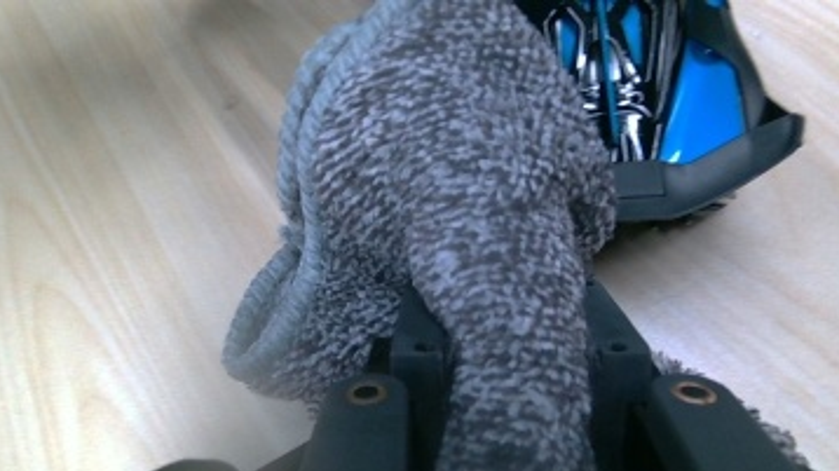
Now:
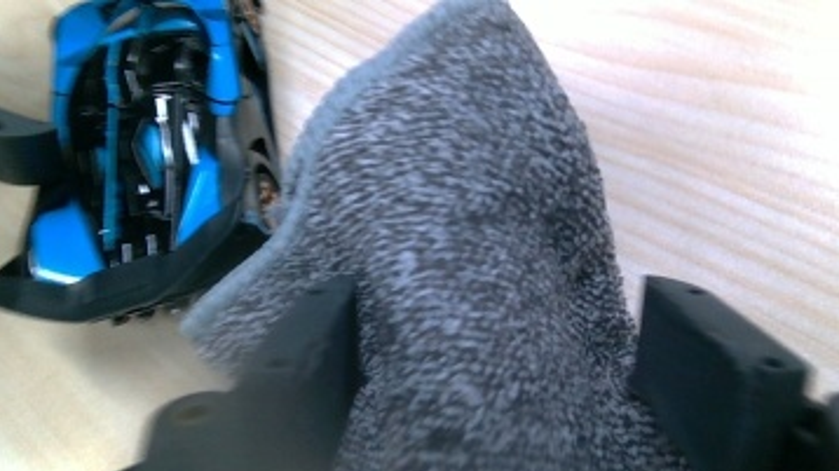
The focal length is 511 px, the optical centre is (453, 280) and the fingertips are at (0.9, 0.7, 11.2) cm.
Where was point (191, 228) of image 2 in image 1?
[704, 138]
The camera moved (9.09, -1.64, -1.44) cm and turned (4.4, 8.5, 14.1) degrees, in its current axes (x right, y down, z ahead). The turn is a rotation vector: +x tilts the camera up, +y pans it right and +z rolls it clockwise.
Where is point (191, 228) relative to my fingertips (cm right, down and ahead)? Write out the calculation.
Same point in image 1: (704, 138)
Lens distortion: small
Corrected for the turn = (704, 138) rotated by (-4.4, -8.5, -14.1) degrees = (579, 142)
Disparity in x = 579 - 191 = 388 px
Pixels from centre = 579 - 453 = 126 px
Depth = (focal length * move right - pixels from centre * move ahead) / disparity = (511 * 9.09 - 126 * (-1.44)) / 388 = (4644.99 - (-181.44)) / 388 = 4826.43 / 388 = 12.4 cm
Right of the camera = (x - centre x) * depth / focal length = (191 - 453) * 12.4 / 511 = -6.4 cm
Down from the camera = (y - centre y) * depth / focal length = (228 - 280) * 12.4 / 511 = -1.3 cm
Offset = (right, down, depth) - fingertips = (-6.4, -1.3, 12.4) - (0.9, 0.7, 11.2) = (-7.3, -2.0, 1.2) cm
Between the fingers? no
